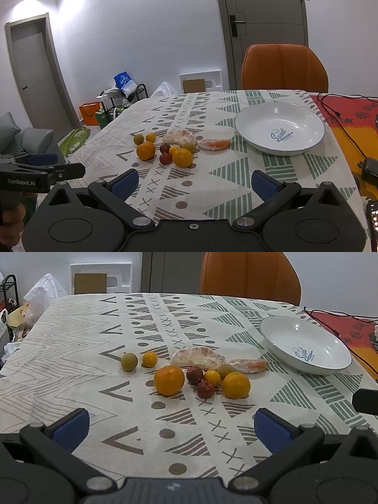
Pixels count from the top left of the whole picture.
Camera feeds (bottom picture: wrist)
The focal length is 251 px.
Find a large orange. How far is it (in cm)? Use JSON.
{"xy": [169, 380], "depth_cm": 32.0}
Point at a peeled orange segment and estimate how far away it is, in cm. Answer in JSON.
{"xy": [248, 365], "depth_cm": 38.4}
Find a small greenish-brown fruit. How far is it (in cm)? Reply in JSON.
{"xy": [129, 362], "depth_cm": 36.2}
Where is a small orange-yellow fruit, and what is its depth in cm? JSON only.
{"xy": [149, 358], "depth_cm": 37.7}
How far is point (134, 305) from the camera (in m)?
0.578
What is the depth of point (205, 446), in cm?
26.2
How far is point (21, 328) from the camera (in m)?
1.574
